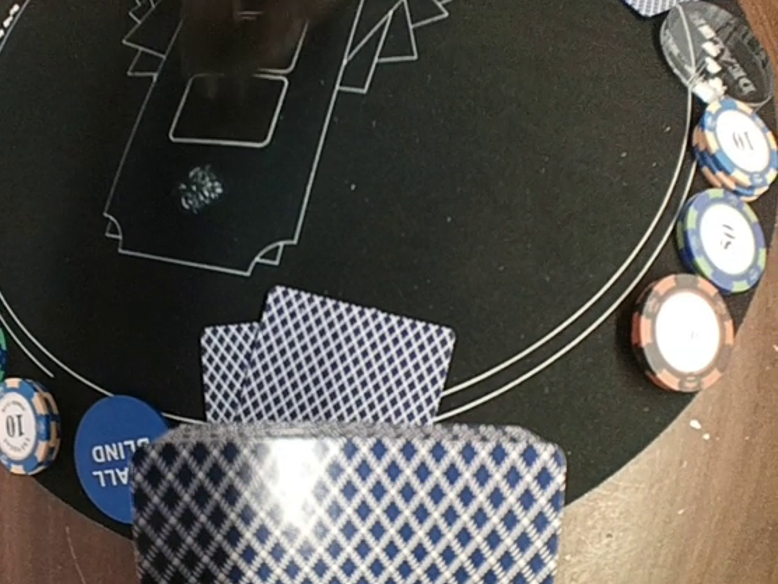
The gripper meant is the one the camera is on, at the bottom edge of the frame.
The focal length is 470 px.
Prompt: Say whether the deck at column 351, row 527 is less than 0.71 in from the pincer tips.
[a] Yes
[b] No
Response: [b]

